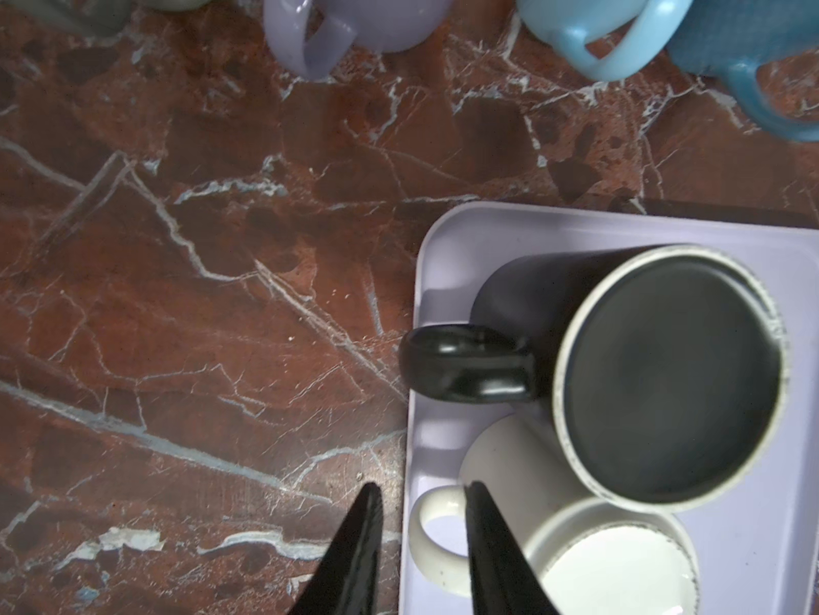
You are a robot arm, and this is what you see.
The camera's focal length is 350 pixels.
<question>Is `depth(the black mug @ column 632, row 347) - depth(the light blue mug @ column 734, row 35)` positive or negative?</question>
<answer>negative</answer>
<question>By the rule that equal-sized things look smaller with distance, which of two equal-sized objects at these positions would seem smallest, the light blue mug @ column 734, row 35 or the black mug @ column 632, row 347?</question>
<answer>the light blue mug</answer>
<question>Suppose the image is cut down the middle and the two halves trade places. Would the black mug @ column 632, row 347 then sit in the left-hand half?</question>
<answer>yes</answer>
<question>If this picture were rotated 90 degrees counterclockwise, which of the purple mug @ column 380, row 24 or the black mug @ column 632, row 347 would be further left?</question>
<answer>the purple mug</answer>
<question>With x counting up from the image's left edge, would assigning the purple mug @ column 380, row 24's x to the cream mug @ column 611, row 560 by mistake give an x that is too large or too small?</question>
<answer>too small</answer>
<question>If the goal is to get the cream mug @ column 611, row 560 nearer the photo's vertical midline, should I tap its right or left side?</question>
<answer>right</answer>
